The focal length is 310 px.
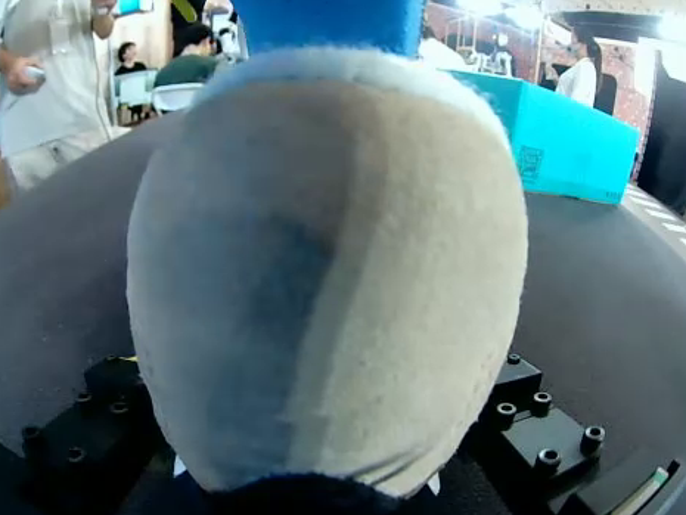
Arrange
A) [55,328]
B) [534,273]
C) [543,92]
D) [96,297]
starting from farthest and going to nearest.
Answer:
[543,92], [534,273], [96,297], [55,328]

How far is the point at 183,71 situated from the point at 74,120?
3.493ft

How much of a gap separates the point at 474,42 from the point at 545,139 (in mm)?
5007

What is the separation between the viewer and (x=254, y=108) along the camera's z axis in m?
0.038

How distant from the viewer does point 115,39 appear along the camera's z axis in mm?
1940

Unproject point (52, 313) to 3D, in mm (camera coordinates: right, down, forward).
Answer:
(-173, 40, 124)

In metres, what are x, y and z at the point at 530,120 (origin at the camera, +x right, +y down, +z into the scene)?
(0.234, -0.159, 0.303)

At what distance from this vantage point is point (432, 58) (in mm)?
964

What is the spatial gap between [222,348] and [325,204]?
25mm

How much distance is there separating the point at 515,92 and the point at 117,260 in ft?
1.425

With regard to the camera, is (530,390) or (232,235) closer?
(232,235)

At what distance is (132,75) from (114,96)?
24.2 cm

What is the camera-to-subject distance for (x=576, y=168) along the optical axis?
0.342 metres

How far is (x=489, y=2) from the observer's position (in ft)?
10.915

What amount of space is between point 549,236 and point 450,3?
17.414ft

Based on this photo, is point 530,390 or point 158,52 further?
point 158,52

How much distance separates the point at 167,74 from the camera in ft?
4.394

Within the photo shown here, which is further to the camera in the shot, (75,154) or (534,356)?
(75,154)

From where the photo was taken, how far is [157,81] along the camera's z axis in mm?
1362

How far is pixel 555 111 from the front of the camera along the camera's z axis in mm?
293

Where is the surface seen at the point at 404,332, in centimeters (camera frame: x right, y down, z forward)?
(0.9, 1.1, 4.2)

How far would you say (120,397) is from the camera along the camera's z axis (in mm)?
55

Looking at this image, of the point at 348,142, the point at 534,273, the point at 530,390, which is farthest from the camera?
the point at 534,273
